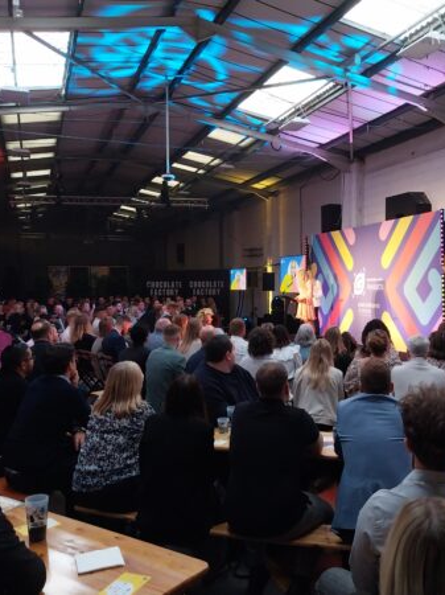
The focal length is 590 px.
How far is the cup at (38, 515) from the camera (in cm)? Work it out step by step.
Endpoints: (36, 493), (36, 543)
Actual size ≈ 17.3 cm
Size in pixels = 543 - 493 = 50 px
Distance = focal length · actual size / size in pixels = 590 · 17.3 / 50 = 204.1 cm
